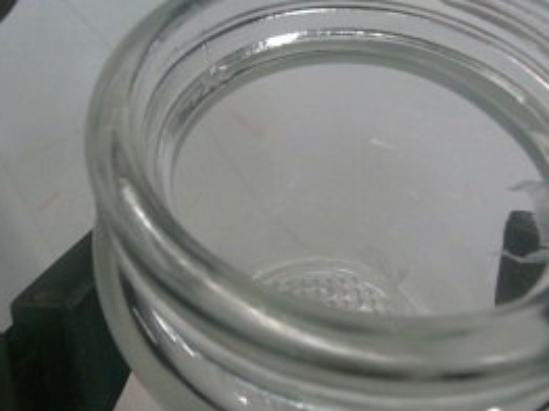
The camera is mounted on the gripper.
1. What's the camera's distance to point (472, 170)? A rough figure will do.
23 cm
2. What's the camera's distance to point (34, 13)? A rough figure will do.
35 cm
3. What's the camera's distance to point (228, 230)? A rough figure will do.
22 cm
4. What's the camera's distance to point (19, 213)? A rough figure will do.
23 cm
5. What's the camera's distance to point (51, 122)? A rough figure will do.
27 cm
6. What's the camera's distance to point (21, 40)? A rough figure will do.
33 cm
